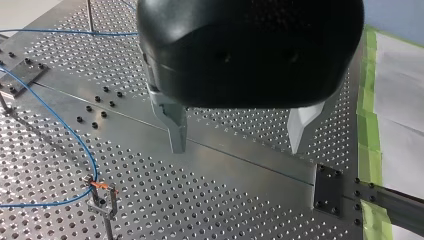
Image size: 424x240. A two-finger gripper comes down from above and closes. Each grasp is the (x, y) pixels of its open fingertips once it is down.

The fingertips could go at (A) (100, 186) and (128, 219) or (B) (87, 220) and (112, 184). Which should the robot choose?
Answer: B

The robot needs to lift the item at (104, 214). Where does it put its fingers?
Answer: [[74, 220], [124, 183]]

